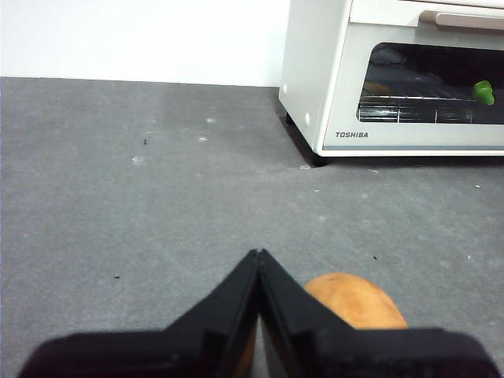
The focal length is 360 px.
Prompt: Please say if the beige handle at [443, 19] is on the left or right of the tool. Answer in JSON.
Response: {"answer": "right"}

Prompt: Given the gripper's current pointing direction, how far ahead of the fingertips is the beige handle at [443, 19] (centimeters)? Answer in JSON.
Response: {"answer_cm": 28}

